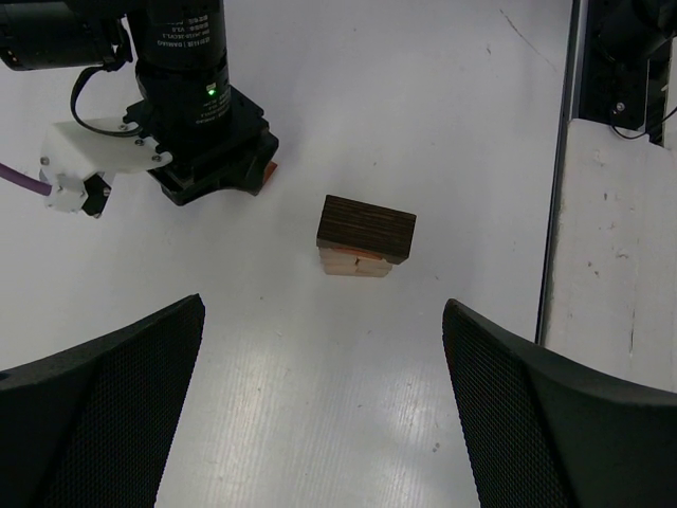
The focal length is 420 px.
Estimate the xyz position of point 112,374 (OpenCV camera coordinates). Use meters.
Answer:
(-0.050, 0.026, 0.091)

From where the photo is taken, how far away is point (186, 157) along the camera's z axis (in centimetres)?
29.5

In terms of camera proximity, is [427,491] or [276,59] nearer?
[427,491]

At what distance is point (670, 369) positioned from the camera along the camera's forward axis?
0.42 m

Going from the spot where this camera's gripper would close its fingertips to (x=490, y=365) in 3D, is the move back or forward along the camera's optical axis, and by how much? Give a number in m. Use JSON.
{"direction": "back", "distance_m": 0.048}

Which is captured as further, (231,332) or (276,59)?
(276,59)

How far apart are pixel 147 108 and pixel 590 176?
0.44m

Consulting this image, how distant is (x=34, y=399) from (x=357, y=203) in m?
0.22

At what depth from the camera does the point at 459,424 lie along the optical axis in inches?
15.86

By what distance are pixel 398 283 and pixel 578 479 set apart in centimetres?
35.9

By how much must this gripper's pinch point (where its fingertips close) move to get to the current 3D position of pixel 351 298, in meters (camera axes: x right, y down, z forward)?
(0.021, 0.025, 0.270)

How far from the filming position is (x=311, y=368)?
1.331 feet

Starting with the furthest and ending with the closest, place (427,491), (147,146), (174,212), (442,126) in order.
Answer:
1. (442,126)
2. (174,212)
3. (427,491)
4. (147,146)

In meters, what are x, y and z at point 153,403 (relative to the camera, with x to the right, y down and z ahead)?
(-0.050, 0.040, 0.111)

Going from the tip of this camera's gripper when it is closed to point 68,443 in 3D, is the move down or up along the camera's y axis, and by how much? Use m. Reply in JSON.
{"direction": "down", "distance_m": 0.017}

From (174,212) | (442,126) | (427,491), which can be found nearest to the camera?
(427,491)

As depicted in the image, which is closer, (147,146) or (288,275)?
(147,146)

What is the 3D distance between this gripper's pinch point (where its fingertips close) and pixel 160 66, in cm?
19.3

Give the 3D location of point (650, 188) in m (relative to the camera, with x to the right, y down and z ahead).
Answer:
(0.348, -0.075, 0.455)

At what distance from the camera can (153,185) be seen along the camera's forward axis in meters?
0.43

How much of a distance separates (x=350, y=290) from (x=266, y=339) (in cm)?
9.7

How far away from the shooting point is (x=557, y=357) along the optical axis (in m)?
0.09

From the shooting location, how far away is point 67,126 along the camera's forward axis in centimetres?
26.8

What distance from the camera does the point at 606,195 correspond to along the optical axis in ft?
1.46

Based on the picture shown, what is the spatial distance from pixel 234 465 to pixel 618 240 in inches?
17.88

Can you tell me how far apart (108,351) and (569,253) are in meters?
0.45

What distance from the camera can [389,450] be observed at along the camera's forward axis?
1.300 ft
